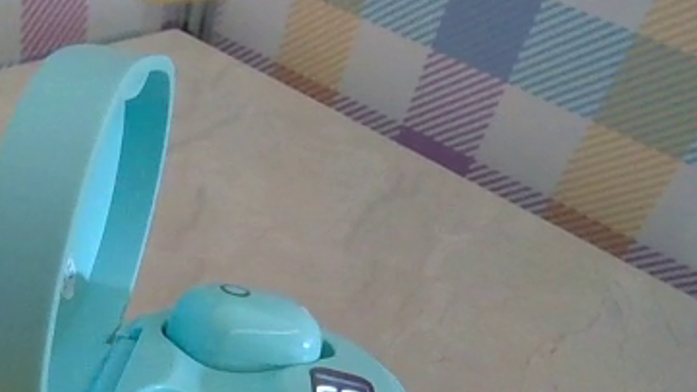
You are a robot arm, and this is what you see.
Quick one: in the image, is the earbud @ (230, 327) down or up from the lid?
Answer: down
Direction check: does moving the earbud to the lid mean going left or right in the image?
Answer: left
